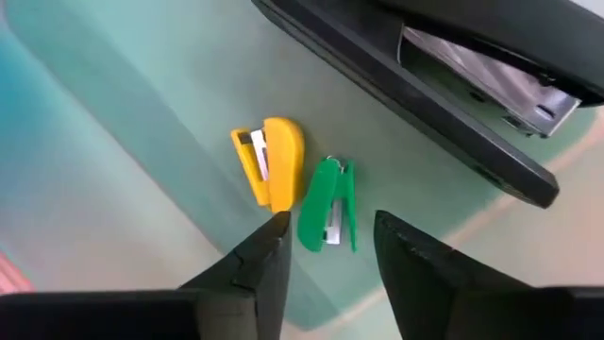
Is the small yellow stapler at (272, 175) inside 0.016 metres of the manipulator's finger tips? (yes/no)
No

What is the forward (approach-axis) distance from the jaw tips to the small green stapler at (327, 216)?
About 15 millimetres

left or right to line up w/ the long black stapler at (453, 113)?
Right

